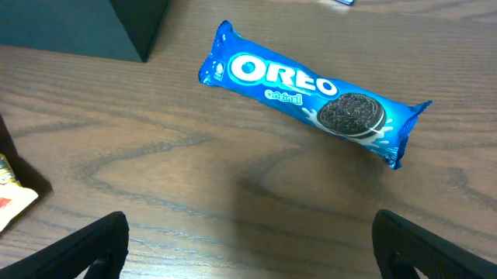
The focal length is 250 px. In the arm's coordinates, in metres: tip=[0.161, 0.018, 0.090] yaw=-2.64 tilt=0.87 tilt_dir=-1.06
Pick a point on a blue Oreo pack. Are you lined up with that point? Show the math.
Blue Oreo pack: at (358, 115)
Going straight down, the gripper lands at: (247, 243)
Gap right in the picture ≈ 0.081 m
Gap up in the picture ≈ 0.086 m
Picture right, in the arm's axes = (cos(yaw), sin(yaw)) = (cos(-2.64), sin(-2.64)) = (-0.877, -0.481)
Picture up, in the arm's axes = (-sin(yaw), cos(yaw)) = (0.481, -0.877)
Move = gap right × picture right + gap up × picture up = 0.081 × (-0.877, -0.481) + 0.086 × (0.481, -0.877) = (-0.030, -0.114) m
Target = tip + move = (0.161, 0.018) + (-0.030, -0.114) = (0.131, -0.096) m
Length of the move = √((-0.030)² + (-0.114)²) = 0.118 m
Lined up (within 0.02 m)? 0.118 ≥ 0.02, so no
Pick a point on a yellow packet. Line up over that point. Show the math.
Yellow packet: at (18, 196)
Going straight down, the gripper lands at: (247, 243)
Gap right in the picture ≈ -0.171 m
Gap up in the picture ≈ 0.030 m
Picture right, in the arm's axes = (cos(yaw), sin(yaw)) = (cos(-2.64), sin(-2.64)) = (-0.877, -0.481)
Picture up, in the arm's axes = (-sin(yaw), cos(yaw)) = (0.481, -0.877)
Move = gap right × picture right + gap up × picture up = -0.171 × (-0.877, -0.481) + 0.030 × (0.481, -0.877) = (0.164, 0.056) m
Target = tip + move = (0.161, 0.018) + (0.164, 0.056) = (0.325, 0.074) m
Length of the move = √(0.164² + 0.056²) = 0.173 m
Lined up to begin with (within 0.02 m)? 0.173 ≥ 0.02, so no
